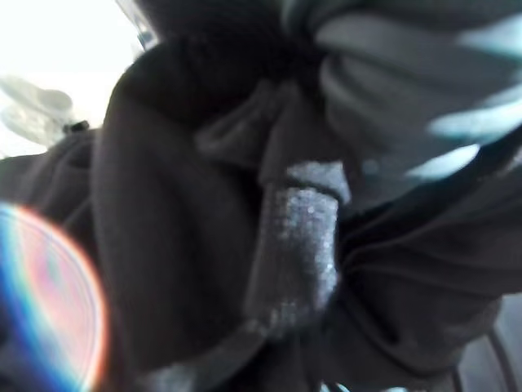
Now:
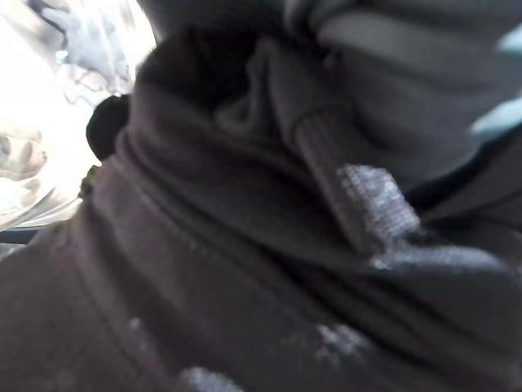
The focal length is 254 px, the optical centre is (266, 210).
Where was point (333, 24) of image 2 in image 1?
on the gripper
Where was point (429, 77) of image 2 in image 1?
on the gripper
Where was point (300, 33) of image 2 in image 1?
on the gripper
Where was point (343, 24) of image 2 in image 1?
on the gripper
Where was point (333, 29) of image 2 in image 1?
on the gripper
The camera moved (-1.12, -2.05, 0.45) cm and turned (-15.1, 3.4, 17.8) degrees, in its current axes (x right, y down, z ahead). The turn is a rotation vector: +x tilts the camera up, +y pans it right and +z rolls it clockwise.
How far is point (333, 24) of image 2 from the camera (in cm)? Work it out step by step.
Same point in image 1: it moves with the camera, so can't triangulate
Depth ~ 6.2 cm
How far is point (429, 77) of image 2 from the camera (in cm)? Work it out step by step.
Same point in image 1: it moves with the camera, so can't triangulate
Depth ~ 5.9 cm
